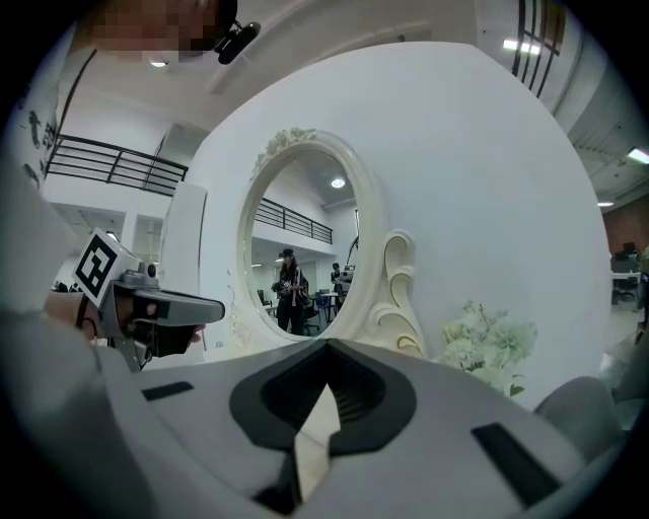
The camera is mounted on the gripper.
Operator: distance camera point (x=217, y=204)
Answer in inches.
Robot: about 30.0 in
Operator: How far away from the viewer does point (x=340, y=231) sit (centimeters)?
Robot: about 35.3 cm
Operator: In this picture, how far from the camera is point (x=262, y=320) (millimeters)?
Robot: about 448 mm
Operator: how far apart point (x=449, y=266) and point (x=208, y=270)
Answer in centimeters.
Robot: about 104.3 cm
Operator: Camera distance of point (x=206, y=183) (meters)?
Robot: about 1.006 m
